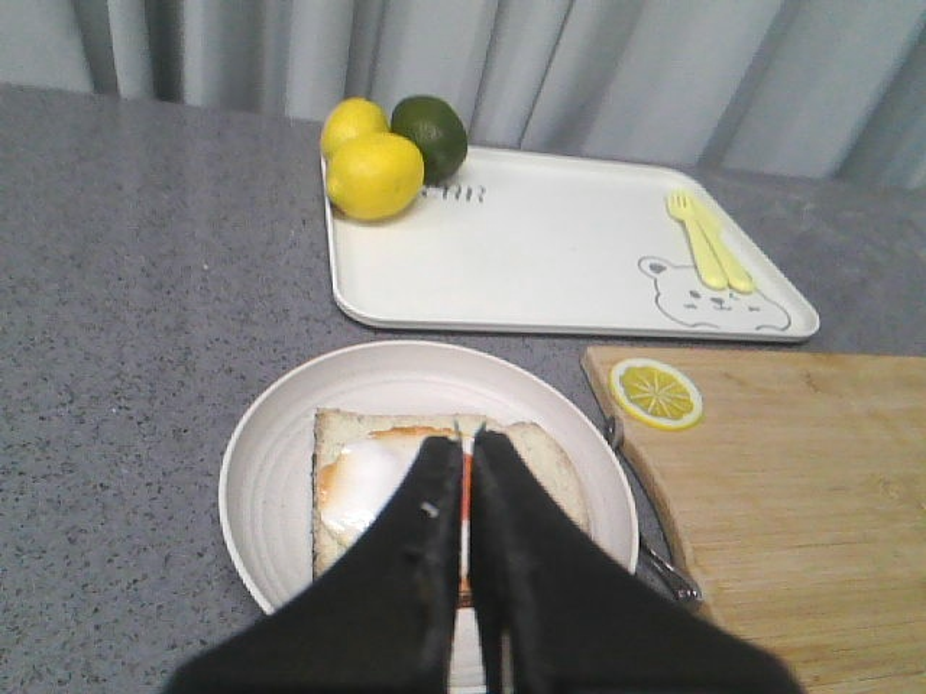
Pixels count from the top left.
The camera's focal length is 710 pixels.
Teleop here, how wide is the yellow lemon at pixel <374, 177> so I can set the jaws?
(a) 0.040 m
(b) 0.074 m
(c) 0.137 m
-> (b) 0.074 m
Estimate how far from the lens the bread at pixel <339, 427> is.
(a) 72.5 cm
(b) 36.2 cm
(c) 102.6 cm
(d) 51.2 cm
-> (b) 36.2 cm
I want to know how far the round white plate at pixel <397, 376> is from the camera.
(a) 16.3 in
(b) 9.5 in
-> (a) 16.3 in
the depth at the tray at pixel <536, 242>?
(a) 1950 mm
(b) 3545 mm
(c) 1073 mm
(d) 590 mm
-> (d) 590 mm
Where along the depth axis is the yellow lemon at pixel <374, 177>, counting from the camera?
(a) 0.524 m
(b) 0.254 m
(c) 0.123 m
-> (a) 0.524 m
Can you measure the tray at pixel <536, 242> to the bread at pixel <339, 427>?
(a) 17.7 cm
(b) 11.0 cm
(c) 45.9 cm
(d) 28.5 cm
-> (d) 28.5 cm
